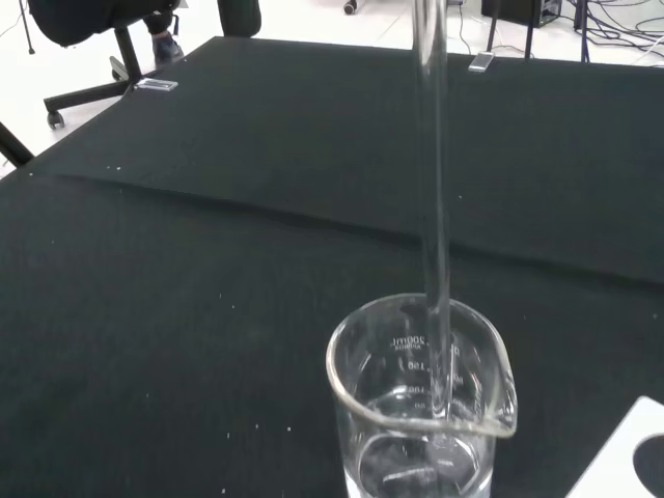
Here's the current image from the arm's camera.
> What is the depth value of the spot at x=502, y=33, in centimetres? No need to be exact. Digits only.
240
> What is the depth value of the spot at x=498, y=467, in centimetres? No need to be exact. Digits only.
30
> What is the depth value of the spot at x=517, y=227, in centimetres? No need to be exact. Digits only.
44
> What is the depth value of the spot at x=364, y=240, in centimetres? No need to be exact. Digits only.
44
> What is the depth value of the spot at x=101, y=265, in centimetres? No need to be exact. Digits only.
44
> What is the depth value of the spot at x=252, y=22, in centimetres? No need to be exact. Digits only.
206
